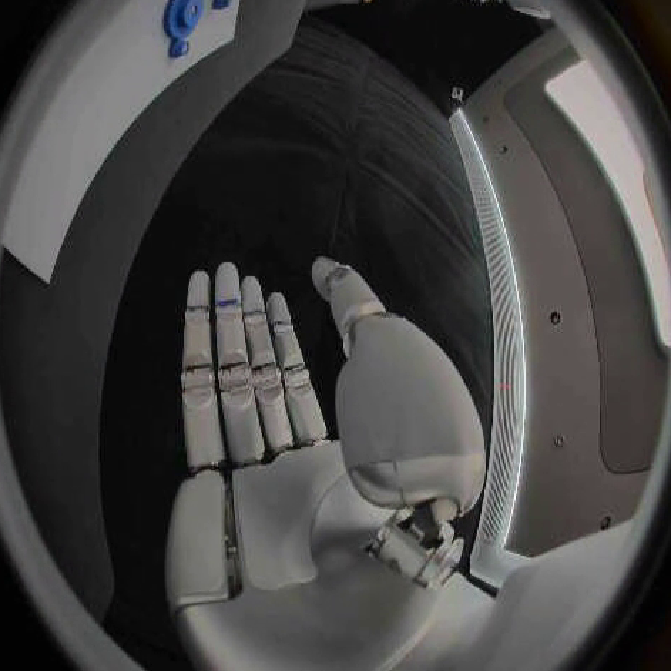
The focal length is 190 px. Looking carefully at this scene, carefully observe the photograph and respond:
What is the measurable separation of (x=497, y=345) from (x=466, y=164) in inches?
65.45

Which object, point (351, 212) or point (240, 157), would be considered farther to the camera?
point (351, 212)

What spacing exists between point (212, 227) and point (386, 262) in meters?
0.641

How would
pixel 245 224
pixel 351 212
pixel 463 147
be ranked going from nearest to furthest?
pixel 245 224, pixel 351 212, pixel 463 147

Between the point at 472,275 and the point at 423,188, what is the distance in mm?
579

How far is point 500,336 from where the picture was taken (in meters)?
1.171

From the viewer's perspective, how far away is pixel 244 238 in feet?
1.671

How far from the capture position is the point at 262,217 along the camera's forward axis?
1.784 feet

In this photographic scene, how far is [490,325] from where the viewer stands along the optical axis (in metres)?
1.178

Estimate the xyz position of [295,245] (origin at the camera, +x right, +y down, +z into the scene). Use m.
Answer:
(-0.127, -0.232, 0.585)

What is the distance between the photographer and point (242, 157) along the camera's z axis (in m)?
0.528

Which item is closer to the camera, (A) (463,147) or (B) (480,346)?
(B) (480,346)

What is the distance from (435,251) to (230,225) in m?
0.979

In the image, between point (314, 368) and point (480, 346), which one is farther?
point (480, 346)

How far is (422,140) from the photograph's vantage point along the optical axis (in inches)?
46.97

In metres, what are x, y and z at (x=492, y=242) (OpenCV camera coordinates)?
(1.458, -0.681, 1.364)

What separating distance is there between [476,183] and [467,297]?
55.31 inches

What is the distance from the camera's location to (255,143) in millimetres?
556

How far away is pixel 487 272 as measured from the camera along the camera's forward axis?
130.1cm

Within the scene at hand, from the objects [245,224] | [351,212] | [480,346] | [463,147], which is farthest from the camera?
[463,147]

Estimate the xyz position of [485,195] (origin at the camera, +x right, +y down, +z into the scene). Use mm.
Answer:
(1621, -1195, 1499)

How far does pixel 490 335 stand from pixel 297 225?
142.4 cm

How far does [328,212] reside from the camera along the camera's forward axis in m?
0.660
